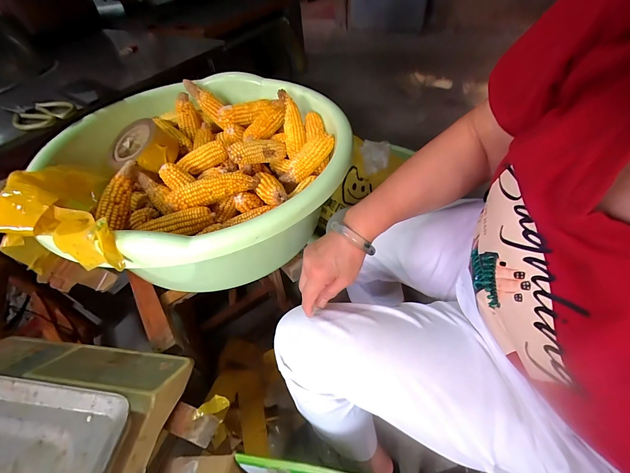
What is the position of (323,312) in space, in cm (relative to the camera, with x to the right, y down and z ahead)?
(1.2, 10.7, 42.0)

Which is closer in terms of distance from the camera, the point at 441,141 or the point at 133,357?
the point at 441,141

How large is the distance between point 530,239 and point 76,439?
1.647 ft

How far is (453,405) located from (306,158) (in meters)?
0.438

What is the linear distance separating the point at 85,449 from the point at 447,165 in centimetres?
53.3

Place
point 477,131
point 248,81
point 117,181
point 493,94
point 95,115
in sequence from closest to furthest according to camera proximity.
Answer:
1. point 493,94
2. point 477,131
3. point 117,181
4. point 95,115
5. point 248,81

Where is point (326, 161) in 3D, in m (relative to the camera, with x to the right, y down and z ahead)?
(0.023, -0.149, 0.596)

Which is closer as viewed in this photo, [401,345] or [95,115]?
[401,345]

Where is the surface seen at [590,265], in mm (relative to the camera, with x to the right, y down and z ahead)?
(151, 16, 163)

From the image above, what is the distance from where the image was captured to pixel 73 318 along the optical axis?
91.1 centimetres

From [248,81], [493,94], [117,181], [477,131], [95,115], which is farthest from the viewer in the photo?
[248,81]

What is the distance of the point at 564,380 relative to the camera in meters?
0.177

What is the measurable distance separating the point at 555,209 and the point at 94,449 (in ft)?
1.611

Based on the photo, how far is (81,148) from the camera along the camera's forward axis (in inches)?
25.80

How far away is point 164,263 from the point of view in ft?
1.246

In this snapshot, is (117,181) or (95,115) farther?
(95,115)

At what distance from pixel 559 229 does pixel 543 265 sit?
0.112 ft

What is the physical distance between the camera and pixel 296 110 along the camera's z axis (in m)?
0.644

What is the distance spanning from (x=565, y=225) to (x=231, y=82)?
797 millimetres

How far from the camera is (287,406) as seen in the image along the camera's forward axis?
0.705 metres

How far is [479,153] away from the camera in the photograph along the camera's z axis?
1.160ft

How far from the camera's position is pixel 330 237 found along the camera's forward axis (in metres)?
0.389

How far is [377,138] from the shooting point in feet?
6.205
